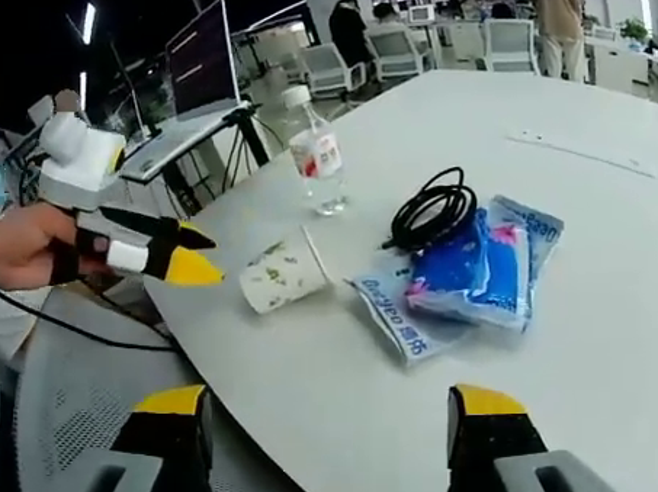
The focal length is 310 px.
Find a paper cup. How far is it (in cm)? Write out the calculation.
Location: (288, 270)
Opposite edges: (243, 291), (317, 254)
Size in the image = sqrt((317 - 243)^2 + (291 - 254)^2) = 83 px
Physical size: about 8.0 cm
Depth = focal length * physical size / size in the image = 310 * 8.0 / 83 = 29.9 cm
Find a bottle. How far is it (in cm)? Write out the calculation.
Location: (314, 145)
Opposite edges: (294, 157), (337, 142)
Size in the image = sqrt((337 - 294)^2 + (157 - 142)^2) = 46 px
Physical size: about 5.5 cm
Depth = focal length * physical size / size in the image = 310 * 5.5 / 46 = 37.1 cm
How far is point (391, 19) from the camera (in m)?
2.255
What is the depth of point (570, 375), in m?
0.162
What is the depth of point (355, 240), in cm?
36.0
